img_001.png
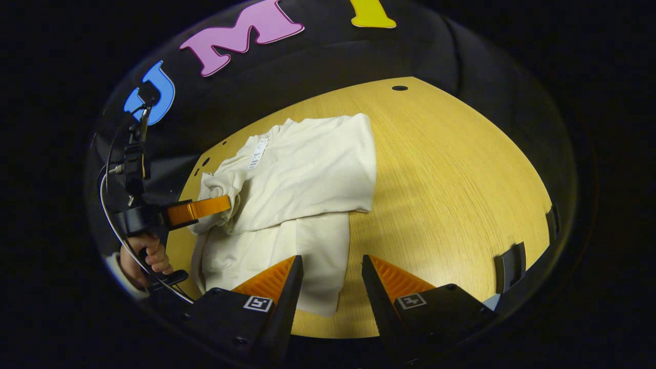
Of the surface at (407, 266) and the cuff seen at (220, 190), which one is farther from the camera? the cuff seen at (220, 190)
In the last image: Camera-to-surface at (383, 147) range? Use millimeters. Depth: 278 millimeters.
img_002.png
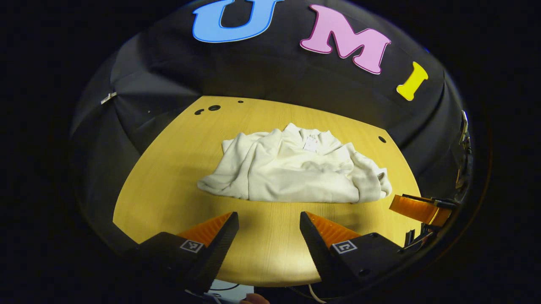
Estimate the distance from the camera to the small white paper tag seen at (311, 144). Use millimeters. It's about 410 millimeters away.
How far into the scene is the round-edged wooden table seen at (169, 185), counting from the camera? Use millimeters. 261 millimeters, roughly.
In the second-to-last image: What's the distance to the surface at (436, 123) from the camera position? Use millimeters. I'd estimate 273 millimeters.
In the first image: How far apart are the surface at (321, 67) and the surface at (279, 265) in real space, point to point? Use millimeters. About 642 millimeters, straight-line.
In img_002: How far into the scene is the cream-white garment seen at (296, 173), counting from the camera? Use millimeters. Maybe 297 millimeters.
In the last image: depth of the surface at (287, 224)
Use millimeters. The surface at (287, 224) sits about 239 millimeters away.
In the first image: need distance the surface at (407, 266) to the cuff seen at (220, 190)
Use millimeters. The distance is about 340 millimeters.
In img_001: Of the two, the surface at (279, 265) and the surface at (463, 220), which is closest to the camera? I'd say the surface at (279, 265).
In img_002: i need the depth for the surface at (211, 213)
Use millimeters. Estimated at 239 millimeters.
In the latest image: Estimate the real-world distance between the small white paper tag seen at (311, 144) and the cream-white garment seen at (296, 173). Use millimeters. My estimate is 158 millimeters.
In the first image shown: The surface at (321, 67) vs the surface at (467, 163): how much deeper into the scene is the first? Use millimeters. 236 millimeters behind.
